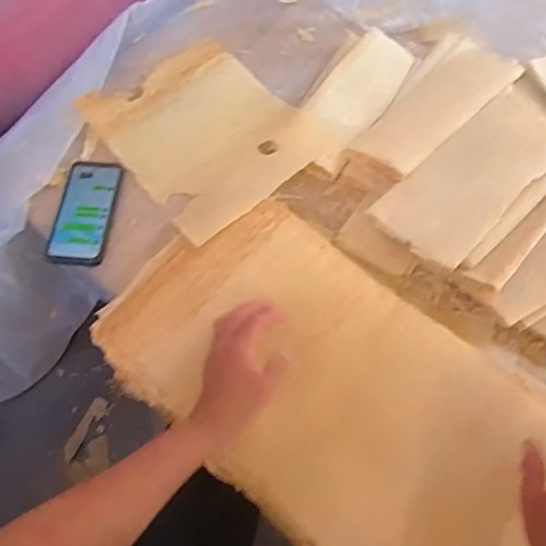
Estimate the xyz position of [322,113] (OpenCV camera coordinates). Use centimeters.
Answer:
(7.4, -23.7, 75.6)

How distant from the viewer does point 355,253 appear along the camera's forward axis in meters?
0.69

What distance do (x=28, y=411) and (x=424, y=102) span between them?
39.41 inches

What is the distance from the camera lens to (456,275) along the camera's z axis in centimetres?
63.9

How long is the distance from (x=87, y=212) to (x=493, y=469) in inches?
23.71

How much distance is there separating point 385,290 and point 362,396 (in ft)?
0.43

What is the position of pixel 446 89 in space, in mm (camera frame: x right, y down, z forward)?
(261, -277, 765)

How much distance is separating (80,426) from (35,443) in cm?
10.8

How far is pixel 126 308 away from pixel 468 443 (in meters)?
0.42

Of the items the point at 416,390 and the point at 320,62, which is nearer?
the point at 416,390

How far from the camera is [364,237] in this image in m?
0.68

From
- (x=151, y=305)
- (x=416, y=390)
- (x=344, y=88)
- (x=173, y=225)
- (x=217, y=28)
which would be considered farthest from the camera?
(x=217, y=28)

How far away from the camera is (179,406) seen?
0.57 m

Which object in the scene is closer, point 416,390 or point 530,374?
point 416,390

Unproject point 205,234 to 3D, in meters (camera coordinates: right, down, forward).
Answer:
(-0.088, -0.051, 0.665)

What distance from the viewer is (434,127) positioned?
0.71m

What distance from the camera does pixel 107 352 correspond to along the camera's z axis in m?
0.61

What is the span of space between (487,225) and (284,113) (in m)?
0.35

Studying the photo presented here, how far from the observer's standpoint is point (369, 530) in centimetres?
51.7

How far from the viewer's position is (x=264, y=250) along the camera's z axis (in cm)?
65.1

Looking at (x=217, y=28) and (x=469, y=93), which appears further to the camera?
(x=217, y=28)

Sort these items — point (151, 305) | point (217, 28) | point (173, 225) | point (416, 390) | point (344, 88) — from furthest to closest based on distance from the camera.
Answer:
point (217, 28) → point (344, 88) → point (173, 225) → point (151, 305) → point (416, 390)

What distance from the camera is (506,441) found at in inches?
21.04
